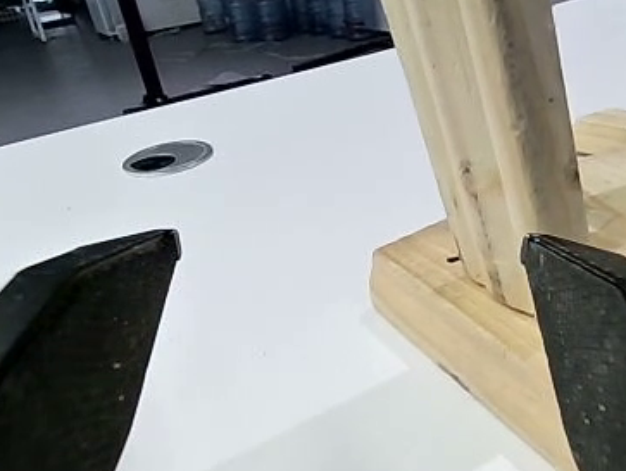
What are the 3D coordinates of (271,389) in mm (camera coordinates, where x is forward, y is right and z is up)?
(174, -13, -49)

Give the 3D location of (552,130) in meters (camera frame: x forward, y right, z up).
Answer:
(0.117, 0.056, 0.025)

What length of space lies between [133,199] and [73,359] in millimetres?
259

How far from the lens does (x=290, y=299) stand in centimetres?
21.2

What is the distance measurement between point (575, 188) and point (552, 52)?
0.036 meters

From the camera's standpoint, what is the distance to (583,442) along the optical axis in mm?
73

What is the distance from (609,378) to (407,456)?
9.2 centimetres

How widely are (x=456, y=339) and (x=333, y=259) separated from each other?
8.5cm

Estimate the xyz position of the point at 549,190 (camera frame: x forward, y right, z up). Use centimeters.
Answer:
(12.3, 5.8, 1.1)

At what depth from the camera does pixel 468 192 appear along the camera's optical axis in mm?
137

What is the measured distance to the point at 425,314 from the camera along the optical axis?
168 millimetres

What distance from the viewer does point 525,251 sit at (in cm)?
9.3

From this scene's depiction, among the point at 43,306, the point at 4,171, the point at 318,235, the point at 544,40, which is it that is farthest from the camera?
the point at 4,171

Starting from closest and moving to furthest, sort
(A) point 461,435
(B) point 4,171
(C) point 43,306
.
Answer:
(C) point 43,306, (A) point 461,435, (B) point 4,171

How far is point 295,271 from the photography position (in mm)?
228

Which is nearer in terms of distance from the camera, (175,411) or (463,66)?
(463,66)

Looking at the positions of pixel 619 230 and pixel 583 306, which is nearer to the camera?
pixel 583 306

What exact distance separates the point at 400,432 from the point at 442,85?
0.322 feet

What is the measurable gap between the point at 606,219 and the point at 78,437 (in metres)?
0.180

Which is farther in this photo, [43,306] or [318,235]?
[318,235]

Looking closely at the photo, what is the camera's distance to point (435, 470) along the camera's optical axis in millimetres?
142

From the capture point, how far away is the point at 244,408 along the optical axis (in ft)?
0.558

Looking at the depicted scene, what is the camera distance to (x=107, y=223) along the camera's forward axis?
292 mm
